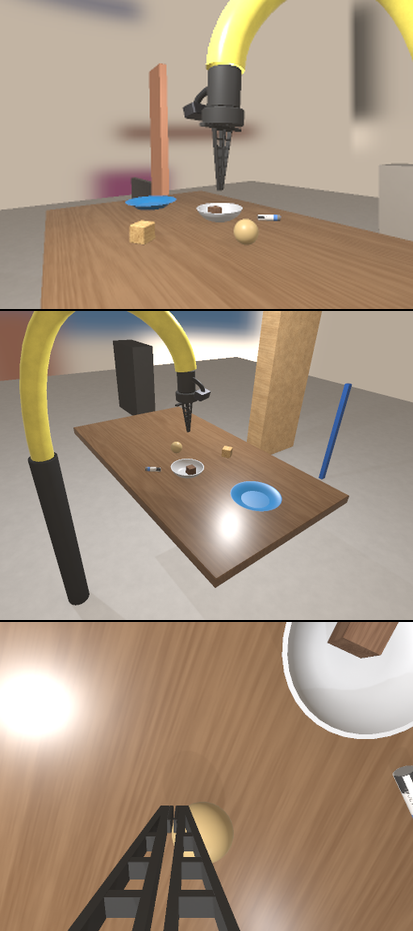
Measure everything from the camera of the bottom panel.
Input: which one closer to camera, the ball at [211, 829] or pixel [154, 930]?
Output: ball at [211, 829]
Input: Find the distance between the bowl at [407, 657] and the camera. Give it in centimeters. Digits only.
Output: 21.0
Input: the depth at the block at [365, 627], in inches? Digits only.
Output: 7.2
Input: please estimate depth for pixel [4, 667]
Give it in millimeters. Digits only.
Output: 214
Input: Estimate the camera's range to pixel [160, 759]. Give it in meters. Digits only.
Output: 0.232
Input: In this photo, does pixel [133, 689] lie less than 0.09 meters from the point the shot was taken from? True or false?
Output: False
